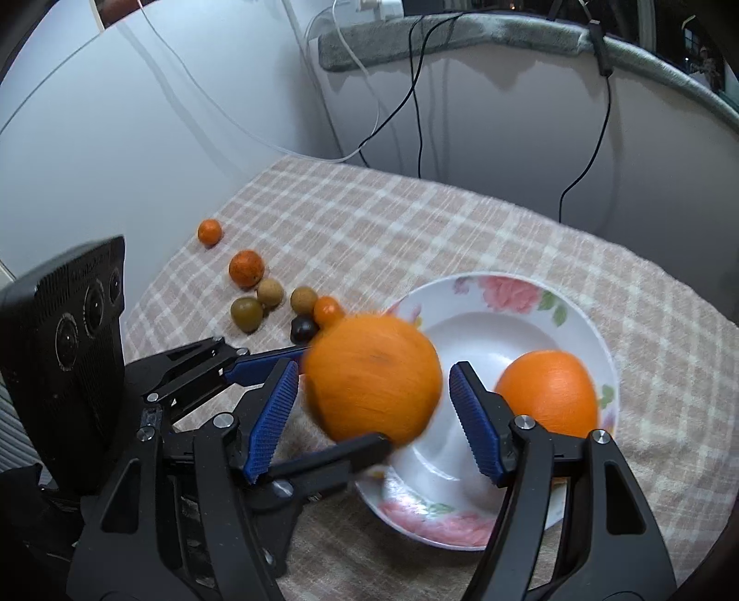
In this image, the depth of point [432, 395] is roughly 10.8 centimetres.
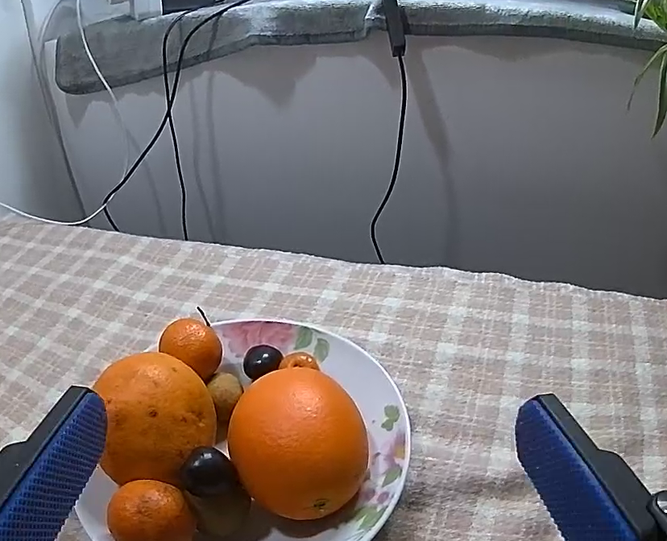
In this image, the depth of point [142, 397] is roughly 21.1 centimetres.
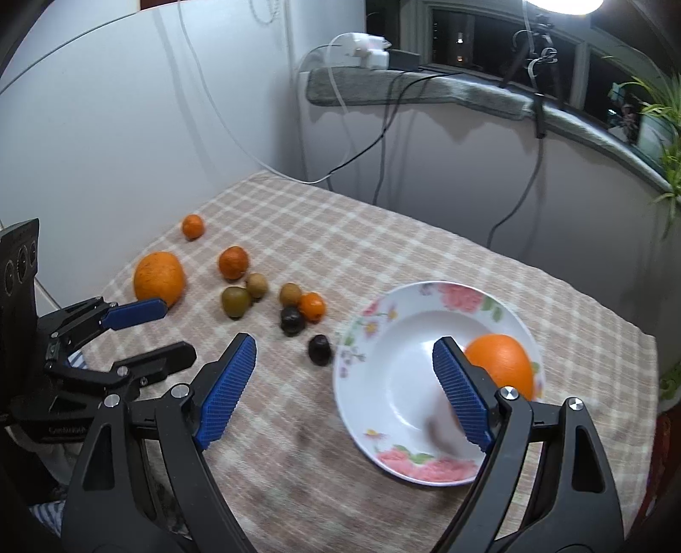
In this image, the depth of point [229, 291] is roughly 25.4 centimetres.
